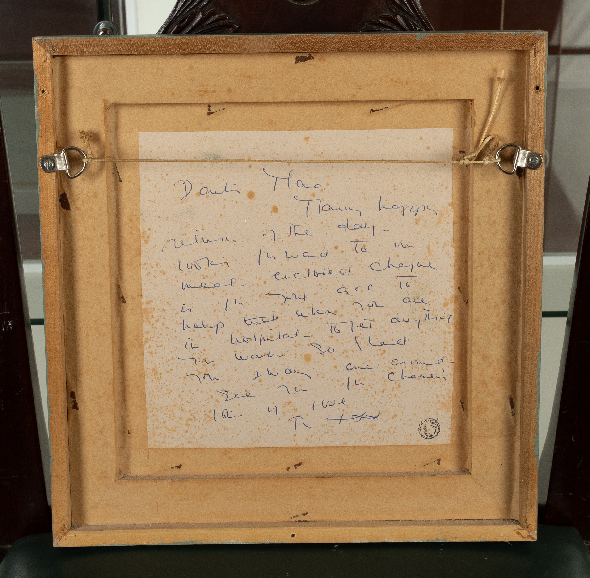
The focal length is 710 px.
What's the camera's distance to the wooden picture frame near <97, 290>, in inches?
21.3 in
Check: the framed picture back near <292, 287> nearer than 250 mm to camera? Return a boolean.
false
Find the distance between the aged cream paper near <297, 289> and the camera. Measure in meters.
0.542 m
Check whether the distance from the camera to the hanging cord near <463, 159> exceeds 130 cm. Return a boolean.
false
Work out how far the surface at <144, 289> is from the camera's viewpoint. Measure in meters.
0.543 m
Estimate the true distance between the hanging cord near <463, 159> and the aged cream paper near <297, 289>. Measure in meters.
0.158 m
